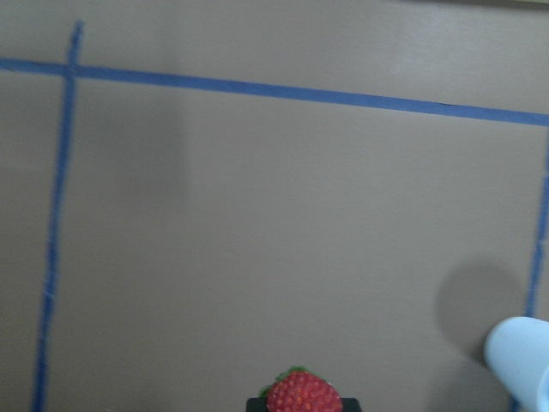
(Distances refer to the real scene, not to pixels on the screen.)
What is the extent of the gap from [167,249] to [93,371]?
0.117 meters

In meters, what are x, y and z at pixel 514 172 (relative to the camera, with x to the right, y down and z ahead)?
(0.203, -0.031, 0.337)

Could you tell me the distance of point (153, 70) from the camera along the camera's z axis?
318 millimetres

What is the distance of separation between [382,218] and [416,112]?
3.65 inches

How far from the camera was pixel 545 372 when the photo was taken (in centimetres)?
26.3

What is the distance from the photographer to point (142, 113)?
12.55 inches

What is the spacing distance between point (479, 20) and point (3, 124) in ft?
1.298

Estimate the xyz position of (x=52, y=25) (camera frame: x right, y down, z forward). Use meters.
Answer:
(-0.175, -0.144, 0.312)

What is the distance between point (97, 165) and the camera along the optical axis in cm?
31.9

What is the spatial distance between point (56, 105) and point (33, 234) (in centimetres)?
10.5

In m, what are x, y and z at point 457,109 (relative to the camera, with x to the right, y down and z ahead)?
(0.152, -0.083, 0.333)

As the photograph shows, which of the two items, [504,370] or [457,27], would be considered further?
[457,27]

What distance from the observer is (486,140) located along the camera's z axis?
1.099 feet

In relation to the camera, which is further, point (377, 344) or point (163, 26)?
point (377, 344)

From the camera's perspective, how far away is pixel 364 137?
0.330 meters

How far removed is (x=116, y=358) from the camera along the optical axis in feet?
1.071

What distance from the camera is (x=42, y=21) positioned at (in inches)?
12.28

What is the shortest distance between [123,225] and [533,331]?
332mm

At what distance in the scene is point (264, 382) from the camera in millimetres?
333

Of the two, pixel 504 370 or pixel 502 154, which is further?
pixel 502 154

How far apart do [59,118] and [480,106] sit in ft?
1.128
